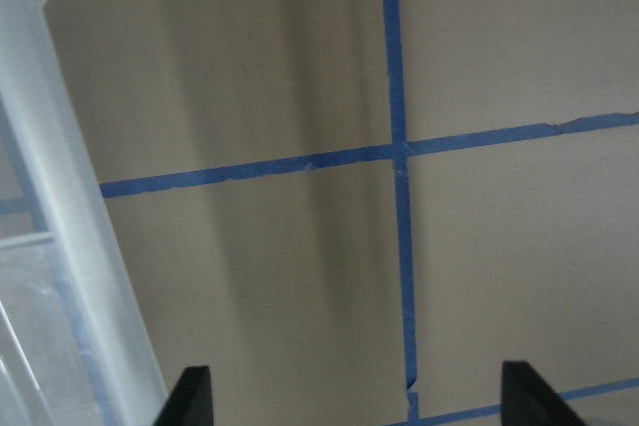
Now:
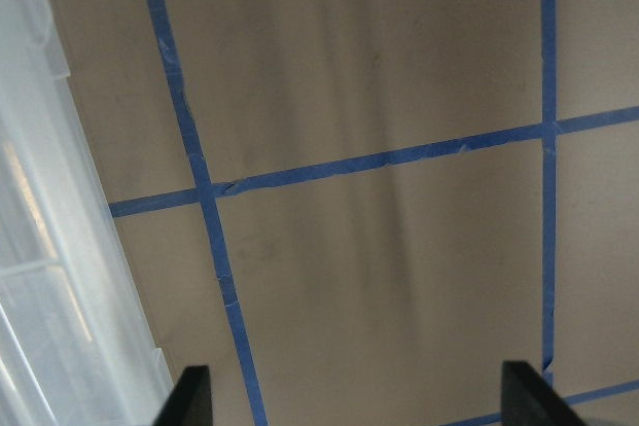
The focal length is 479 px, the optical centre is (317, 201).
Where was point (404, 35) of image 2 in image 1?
[238, 48]
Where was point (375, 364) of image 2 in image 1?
[228, 379]
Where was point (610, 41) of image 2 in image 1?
[461, 62]
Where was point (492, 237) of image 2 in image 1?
[345, 256]
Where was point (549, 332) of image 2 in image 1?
[411, 353]
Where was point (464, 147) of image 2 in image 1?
[310, 165]
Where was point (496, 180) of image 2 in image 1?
[346, 199]
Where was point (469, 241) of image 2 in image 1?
[321, 259]
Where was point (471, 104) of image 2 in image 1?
[315, 121]
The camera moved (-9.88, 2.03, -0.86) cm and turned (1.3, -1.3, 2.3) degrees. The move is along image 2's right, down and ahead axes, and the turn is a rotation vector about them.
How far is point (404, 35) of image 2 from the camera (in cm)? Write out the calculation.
Match in image 1: (238, 48)
Lens distortion: small
Without the rotation = (238, 48) rotated by (-1.3, 1.3, -2.3) degrees = (244, 63)
Disparity in x = 244 - 404 = -160 px
Pixels from centre = 244 - 317 = -73 px
Depth = (focal length · move right - pixels from centre · move ahead) / disparity = (479 · (-9.88) - (-73) · (-0.86)) / (-160) = (-4732.52 - 62.78) / (-160) = -4795.3 / (-160) = 30.0 cm
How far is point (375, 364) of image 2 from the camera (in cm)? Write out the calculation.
Match in image 1: (228, 379)
Lens distortion: small
Without the rotation = (228, 379) rotated by (-1.3, 1.3, -2.3) degrees = (246, 394)
Disparity in x = 246 - 375 = -129 px
Pixels from centre = 246 - 317 = -71 px
Depth = (focal length · move right - pixels from centre · move ahead) / disparity = (479 · (-9.88) - (-71) · (-0.86)) / (-129) = (-4732.52 - 61.06) / (-129) = -4793.58 / (-129) = 37.2 cm
